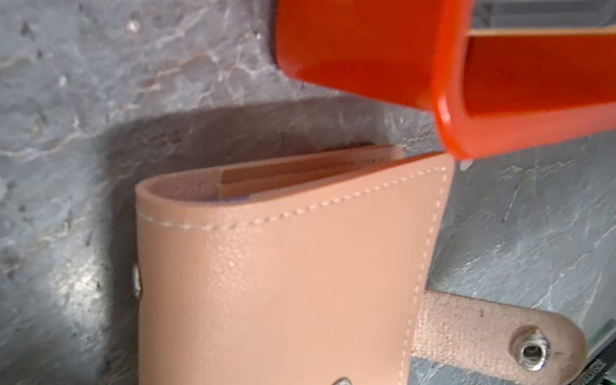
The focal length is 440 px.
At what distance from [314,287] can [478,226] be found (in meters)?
0.108

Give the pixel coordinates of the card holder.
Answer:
(268, 311)

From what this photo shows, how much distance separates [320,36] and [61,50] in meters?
0.042

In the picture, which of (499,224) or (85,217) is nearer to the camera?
(85,217)

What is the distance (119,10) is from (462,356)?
114mm

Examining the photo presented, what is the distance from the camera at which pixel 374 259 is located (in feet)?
0.331

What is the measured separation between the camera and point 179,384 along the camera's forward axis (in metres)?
0.073

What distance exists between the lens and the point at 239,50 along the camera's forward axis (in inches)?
3.43

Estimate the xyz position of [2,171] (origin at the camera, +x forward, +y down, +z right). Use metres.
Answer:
(0.057, -0.004, -0.045)

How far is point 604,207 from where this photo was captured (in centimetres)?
28.8

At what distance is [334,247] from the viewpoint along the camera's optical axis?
9.0 centimetres

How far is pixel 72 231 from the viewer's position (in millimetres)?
67

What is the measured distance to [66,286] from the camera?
0.067 metres

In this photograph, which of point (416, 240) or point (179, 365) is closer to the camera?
point (179, 365)

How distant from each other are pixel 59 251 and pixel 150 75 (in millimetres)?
32

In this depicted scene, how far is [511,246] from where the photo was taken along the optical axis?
209 millimetres

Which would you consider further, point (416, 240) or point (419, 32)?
point (416, 240)

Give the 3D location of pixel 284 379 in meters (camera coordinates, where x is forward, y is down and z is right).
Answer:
(0.091, 0.037, -0.005)
